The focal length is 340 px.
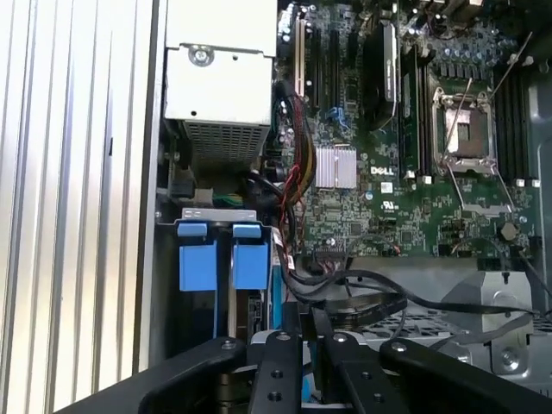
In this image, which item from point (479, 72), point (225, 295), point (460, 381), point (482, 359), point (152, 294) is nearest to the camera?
point (460, 381)

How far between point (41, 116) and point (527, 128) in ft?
1.759

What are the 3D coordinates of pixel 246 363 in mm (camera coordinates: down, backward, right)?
(47, -106, -9)

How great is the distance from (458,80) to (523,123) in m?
0.095

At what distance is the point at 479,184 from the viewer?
389 millimetres

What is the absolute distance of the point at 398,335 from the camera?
0.916 feet

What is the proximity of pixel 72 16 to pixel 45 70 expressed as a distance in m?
0.065

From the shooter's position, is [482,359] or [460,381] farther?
[482,359]

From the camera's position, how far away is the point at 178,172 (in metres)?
0.227

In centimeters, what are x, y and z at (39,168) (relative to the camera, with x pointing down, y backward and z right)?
(-4.2, -33.1, -23.1)

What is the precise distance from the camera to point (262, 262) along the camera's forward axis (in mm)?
204

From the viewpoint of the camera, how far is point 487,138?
1.287ft

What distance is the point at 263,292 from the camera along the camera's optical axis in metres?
0.209

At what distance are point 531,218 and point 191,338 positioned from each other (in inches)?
15.89

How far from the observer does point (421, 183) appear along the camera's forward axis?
36.2cm

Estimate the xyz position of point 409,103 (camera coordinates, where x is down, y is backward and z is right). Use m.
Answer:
(-0.115, -0.362, 0.142)

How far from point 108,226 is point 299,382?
1.014ft

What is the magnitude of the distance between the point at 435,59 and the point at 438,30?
34 millimetres

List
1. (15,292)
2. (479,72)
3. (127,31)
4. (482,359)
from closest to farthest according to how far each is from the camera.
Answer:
(482,359) < (15,292) < (127,31) < (479,72)

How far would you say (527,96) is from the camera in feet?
1.333

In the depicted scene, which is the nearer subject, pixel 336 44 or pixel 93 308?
pixel 93 308

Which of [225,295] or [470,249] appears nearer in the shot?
[225,295]

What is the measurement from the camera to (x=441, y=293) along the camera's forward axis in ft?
1.250
